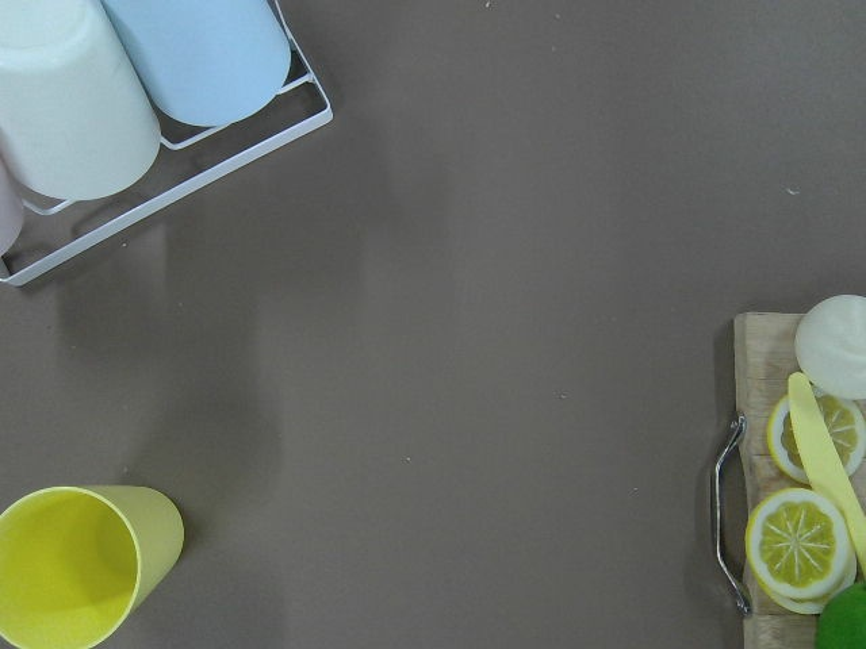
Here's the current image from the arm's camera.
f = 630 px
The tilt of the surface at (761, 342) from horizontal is 2 deg.
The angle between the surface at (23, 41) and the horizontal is 18 deg.
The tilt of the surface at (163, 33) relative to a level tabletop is 69 deg.
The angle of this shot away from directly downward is 8 deg.
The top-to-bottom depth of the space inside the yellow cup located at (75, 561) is 79 mm.
